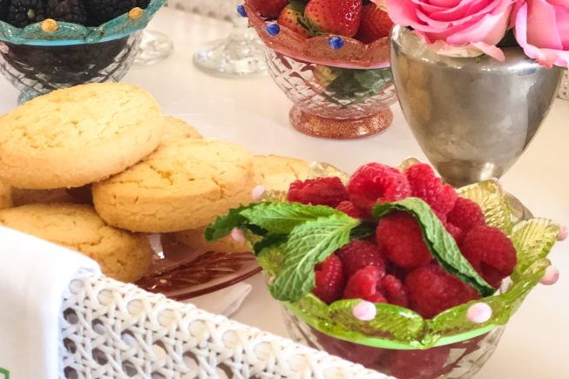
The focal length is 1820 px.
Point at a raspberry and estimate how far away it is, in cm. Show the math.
Position in the image: (436, 291)
Opposite edges: (406, 288), (478, 296)
Apparent size = √((478 − 406)² + (296 − 288)²) = 72 px
Physical size ≈ 3.2 cm
Distance = focal length × physical size / apparent size = 1820 × 3.2 / 72 = 80.9 cm
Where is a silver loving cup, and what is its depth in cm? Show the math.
Position in the image: (470, 106)
Opposite edges: (393, 77), (538, 129)
Apparent size = √((538 − 393)² + (129 − 77)²) = 154 px
Physical size ≈ 7.7 cm
Distance = focal length × physical size / apparent size = 1820 × 7.7 / 154 = 91.0 cm
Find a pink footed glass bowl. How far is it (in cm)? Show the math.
Position in the image: (328, 80)
Opposite edges: (245, 9), (391, 119)
Apparent size = √((391 − 245)² + (119 − 9)²) = 183 px
Physical size ≈ 10.4 cm
Distance = focal length × physical size / apparent size = 1820 × 10.4 / 183 = 103.4 cm
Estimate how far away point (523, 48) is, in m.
0.880
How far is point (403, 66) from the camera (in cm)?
91.6
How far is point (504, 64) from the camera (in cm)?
89.1
